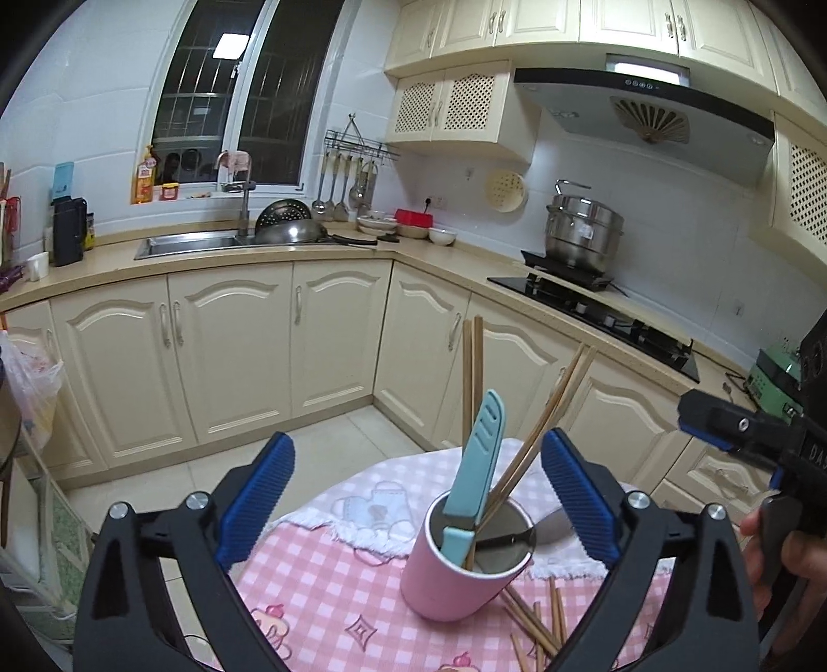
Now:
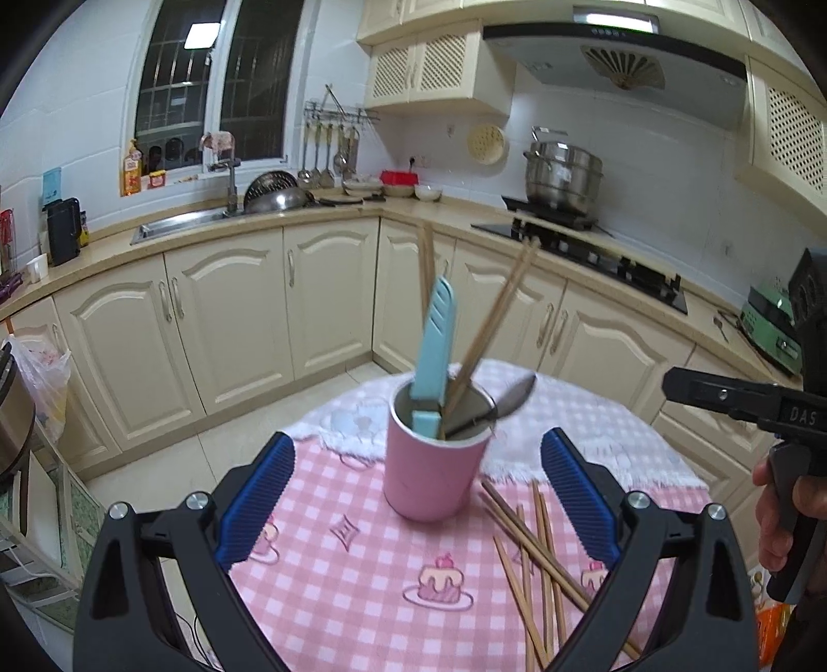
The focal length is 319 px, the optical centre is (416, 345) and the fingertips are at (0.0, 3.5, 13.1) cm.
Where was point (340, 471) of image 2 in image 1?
[355, 567]
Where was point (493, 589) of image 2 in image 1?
out of view
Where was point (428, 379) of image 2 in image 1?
[465, 497]
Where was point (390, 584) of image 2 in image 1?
out of view
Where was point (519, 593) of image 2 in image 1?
out of view
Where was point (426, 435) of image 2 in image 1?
[459, 561]
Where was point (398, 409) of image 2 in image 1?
[431, 527]
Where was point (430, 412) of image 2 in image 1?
[463, 530]
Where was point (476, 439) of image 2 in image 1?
[511, 570]
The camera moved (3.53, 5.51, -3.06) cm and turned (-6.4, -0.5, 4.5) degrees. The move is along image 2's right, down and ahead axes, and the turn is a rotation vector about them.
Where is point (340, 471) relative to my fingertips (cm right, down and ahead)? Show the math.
Match in image 1: (355, 567)
Lens distortion: too large to triangulate
Depth by eye: about 28.8 cm
Right of the camera: about -7.4 cm
Down from the camera: about 12.2 cm
From the fingertips = (right, down, depth) - fingertips = (-7.4, 12.2, 28.8) - (0.0, 3.5, 13.1) = (-7.4, 8.7, 15.7) cm
Between the fingers? no
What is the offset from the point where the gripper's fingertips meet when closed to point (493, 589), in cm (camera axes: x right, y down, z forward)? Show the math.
Match in image 1: out of view, so can't triangulate
Depth by eye: about 19.7 cm
Right of the camera: about 6.2 cm
Down from the camera: about 19.8 cm
From the fingertips = (right, down, depth) - fingertips = (6.2, 19.8, 19.7) - (0.0, 3.5, 13.1) = (6.2, 16.3, 6.6) cm
Between the fingers? no
